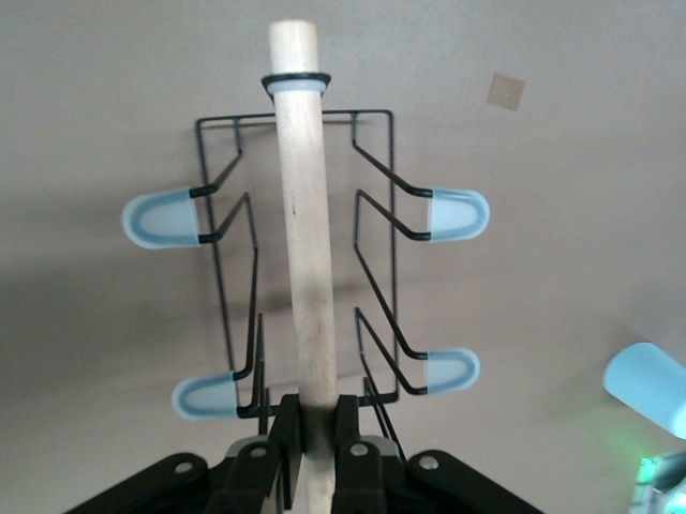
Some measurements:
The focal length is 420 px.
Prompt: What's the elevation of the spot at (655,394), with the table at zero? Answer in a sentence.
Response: Relative to the table, the height of the spot at (655,394) is 4.7 centimeters.

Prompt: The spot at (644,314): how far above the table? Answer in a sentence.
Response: Relative to the table, the height of the spot at (644,314) is 0.0 centimeters.

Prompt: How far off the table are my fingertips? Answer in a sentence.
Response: The tool tip's height over the table is 20.3 centimeters.

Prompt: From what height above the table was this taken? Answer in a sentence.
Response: The camera is 33.4 centimeters above the table.

